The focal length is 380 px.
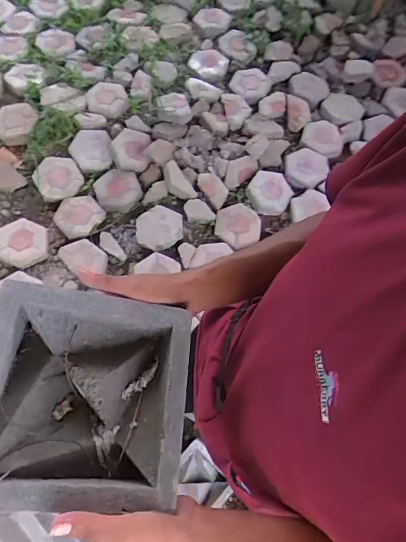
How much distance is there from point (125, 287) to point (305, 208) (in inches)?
61.01

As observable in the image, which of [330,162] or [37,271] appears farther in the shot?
[330,162]

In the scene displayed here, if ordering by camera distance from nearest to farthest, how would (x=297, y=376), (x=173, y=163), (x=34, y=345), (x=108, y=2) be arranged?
1. (x=297, y=376)
2. (x=34, y=345)
3. (x=173, y=163)
4. (x=108, y=2)

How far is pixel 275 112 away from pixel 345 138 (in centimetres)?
40.0

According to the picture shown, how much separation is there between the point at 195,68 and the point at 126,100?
0.571m

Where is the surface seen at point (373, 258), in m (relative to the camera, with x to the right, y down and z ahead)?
(0.112, -0.008, 0.248)

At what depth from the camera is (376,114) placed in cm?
213.6

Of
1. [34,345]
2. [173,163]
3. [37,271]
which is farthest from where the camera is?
[173,163]

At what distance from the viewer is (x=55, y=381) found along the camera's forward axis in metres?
0.399

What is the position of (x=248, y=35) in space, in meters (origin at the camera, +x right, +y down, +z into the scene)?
(0.293, -1.520, 2.451)

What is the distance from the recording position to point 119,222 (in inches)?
68.48

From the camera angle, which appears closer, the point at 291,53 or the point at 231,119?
the point at 231,119

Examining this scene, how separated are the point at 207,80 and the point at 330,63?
877mm

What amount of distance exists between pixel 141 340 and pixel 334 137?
1.948 metres

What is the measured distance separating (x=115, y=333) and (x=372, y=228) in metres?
0.293

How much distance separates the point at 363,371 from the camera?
23.5 centimetres

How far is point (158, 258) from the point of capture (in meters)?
1.625

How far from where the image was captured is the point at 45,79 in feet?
6.030

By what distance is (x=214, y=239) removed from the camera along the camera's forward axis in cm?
175.1

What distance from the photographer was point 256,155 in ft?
6.147

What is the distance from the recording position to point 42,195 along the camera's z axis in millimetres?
1737

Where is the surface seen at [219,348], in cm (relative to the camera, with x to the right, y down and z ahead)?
(2.5, 11.6, 56.7)

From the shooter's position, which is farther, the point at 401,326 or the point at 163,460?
the point at 163,460
